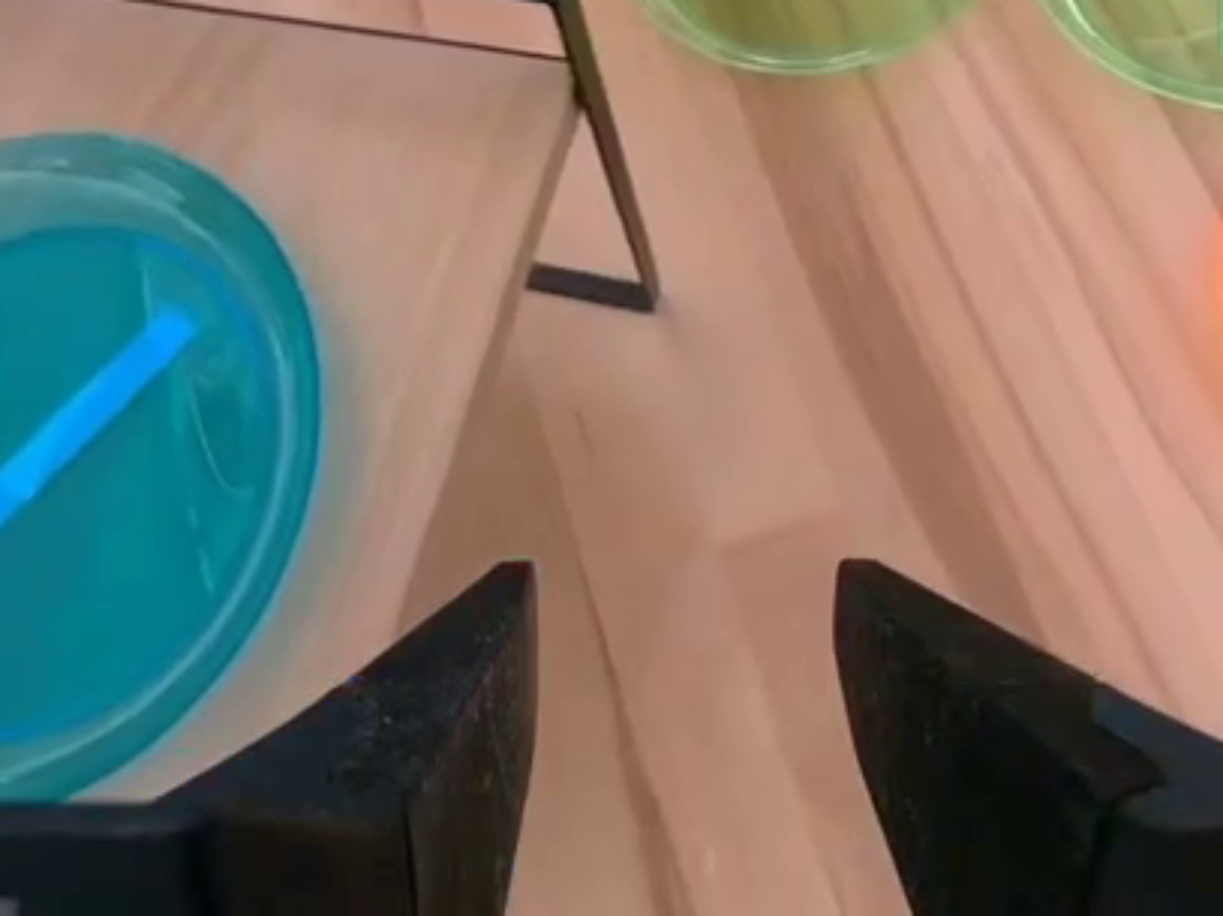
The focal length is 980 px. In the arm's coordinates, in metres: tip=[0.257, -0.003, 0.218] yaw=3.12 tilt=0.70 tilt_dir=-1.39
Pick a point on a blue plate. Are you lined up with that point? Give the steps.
Blue plate: at (1, 458)
Where the gripper would land if it went straight down: (754, 701)
Error right in the picture ≈ -0.160 m
Error up in the picture ≈ 0.045 m
Picture right, in the arm's axes = (cos(yaw), sin(yaw)) = (cos(3.12), sin(3.12)) = (-1.000, 0.022)
Picture up, in the arm's axes = (-sin(yaw), cos(yaw)) = (-0.022, -1.000)
Move = error right * picture right + error up * picture up = -0.160 * (-1.000, 0.022) + 0.045 * (-0.022, -1.000) = (0.159, -0.049) m
New position = tip + move = (0.257, -0.003) + (0.159, -0.049) = (0.416, -0.052) m
Distance to move = sqrt(0.159^2 + (-0.049)^2) = 0.166 m
Lined up (within 0.02 m)? 0.166 >= 0.02, so no
